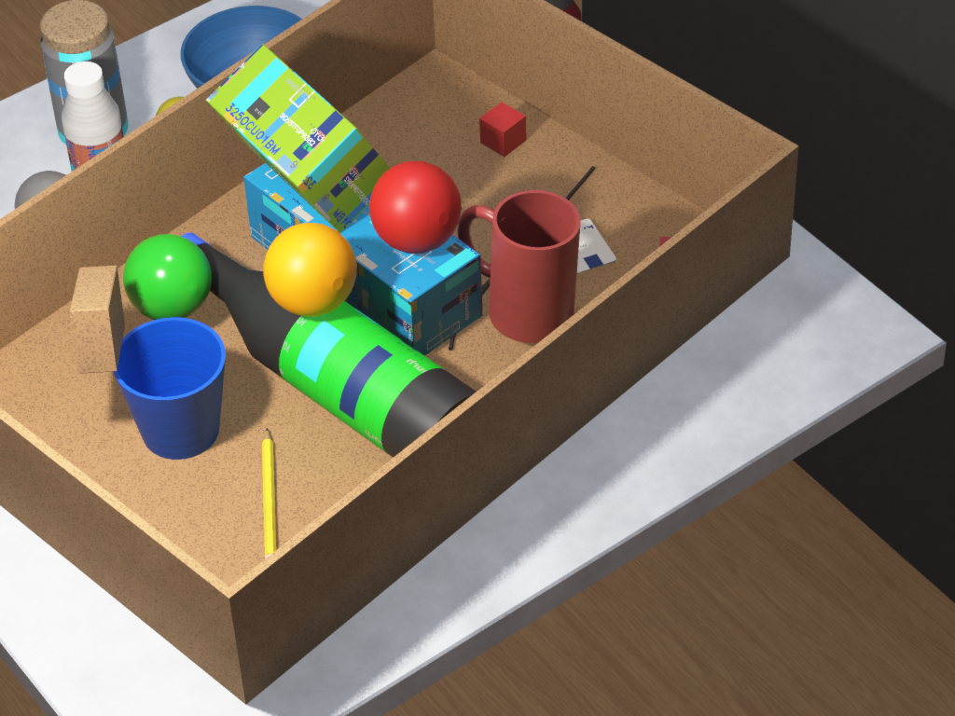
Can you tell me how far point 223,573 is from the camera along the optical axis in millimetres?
1908

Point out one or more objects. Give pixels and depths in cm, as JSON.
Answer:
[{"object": "cup", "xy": [169, 372], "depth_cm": 200.2}, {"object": "block", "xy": [503, 129], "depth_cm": 219.0}]

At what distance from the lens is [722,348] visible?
6.734 feet

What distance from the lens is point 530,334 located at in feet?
6.667

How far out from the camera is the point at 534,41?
7.198ft

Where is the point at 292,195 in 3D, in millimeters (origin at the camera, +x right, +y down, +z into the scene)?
(-146, -129, 2076)

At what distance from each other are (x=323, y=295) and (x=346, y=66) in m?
0.348

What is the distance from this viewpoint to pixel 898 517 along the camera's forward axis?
2.675 m

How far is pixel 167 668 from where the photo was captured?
185.4 cm

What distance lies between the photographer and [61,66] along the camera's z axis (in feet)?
7.080

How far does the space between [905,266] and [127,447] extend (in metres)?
0.821

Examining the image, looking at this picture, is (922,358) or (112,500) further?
(922,358)

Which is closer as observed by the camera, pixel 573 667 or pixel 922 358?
pixel 922 358

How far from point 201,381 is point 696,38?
779 millimetres

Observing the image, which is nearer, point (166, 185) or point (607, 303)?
point (607, 303)

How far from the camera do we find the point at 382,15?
2225 millimetres

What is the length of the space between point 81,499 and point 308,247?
255mm

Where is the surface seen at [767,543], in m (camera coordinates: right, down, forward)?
(0.300, 0.193, 2.723)
